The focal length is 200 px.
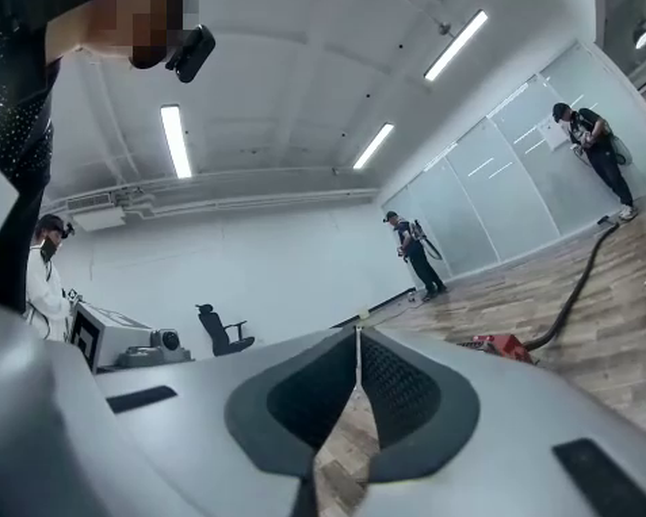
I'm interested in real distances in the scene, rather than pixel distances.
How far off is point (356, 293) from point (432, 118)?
4.092m

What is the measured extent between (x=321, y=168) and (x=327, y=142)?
0.833m

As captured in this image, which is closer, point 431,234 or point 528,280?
point 528,280

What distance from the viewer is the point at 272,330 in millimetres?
3742

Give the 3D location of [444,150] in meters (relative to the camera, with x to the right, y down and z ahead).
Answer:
(2.352, -2.099, 3.215)

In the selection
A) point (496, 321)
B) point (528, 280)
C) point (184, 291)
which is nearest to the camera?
point (496, 321)

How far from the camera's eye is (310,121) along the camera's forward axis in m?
3.490

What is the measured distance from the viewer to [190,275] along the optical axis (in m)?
3.543

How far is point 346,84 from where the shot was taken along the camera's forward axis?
279.5 centimetres

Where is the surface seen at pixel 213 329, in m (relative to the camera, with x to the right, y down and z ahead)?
(-1.703, 1.109, 3.018)

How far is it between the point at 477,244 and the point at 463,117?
2445mm

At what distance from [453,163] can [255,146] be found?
3.960 m

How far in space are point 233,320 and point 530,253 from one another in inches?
206.18

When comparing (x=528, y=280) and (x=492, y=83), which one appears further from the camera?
(x=492, y=83)

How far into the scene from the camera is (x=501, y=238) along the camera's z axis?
2.751 m

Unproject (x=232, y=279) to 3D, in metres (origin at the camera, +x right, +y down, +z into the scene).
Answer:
(-1.695, 0.407, 3.773)

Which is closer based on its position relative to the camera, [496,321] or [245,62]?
[496,321]

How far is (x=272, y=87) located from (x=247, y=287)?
346.8cm

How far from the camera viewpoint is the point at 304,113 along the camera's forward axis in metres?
3.251

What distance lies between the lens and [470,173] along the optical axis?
2.921m

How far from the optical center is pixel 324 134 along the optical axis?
394.3 cm

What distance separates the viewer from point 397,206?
475.6cm

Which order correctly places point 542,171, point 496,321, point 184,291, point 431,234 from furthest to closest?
point 431,234, point 184,291, point 542,171, point 496,321
